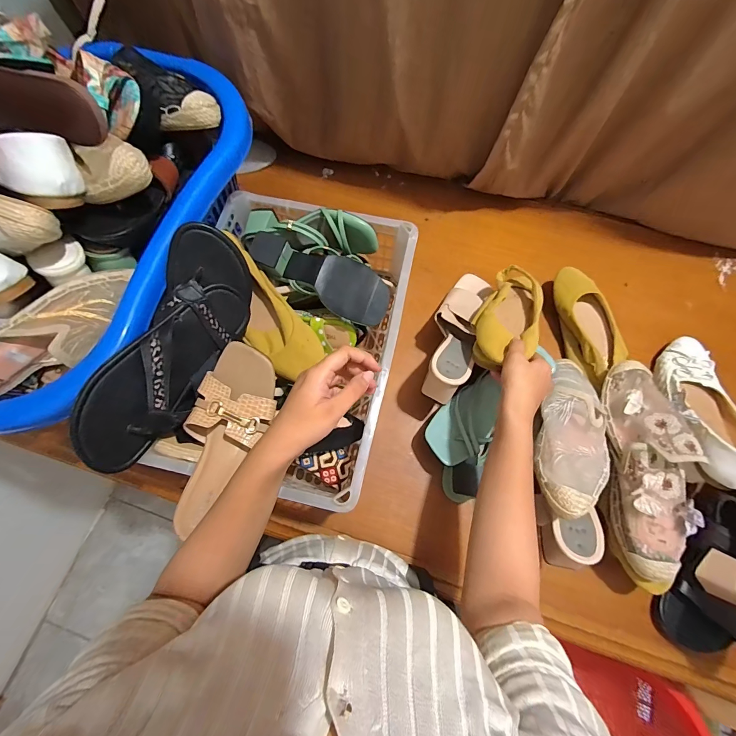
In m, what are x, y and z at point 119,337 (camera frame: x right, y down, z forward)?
(-0.295, -0.037, 0.415)

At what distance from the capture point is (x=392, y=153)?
2.287ft

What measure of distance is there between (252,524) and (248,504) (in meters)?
0.023

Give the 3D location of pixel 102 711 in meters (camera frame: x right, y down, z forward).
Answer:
(-0.139, 0.180, 0.183)

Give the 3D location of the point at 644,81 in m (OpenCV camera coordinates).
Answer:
(0.380, -0.394, 0.480)

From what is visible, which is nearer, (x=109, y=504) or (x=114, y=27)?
(x=114, y=27)

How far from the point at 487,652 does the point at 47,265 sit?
61.9 centimetres

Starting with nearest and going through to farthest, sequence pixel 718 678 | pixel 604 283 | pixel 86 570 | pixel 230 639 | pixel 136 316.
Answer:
pixel 230 639 → pixel 136 316 → pixel 718 678 → pixel 604 283 → pixel 86 570

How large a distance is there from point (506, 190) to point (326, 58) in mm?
400

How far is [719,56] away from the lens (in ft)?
1.453

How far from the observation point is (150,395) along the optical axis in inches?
15.92

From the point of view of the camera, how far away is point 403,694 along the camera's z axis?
20.5 cm

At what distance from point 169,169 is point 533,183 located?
0.637 m

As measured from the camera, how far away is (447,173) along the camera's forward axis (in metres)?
0.706

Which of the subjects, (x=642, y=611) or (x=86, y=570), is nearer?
(x=642, y=611)

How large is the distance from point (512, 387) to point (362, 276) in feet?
0.836

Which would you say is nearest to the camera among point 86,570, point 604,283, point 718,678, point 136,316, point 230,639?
point 230,639

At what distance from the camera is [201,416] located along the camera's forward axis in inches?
16.39

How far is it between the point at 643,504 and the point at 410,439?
1.060 feet

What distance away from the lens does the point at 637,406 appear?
493mm

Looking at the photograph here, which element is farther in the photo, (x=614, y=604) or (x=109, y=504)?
(x=109, y=504)

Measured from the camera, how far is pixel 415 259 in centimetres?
70.1

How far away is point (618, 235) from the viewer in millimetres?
738
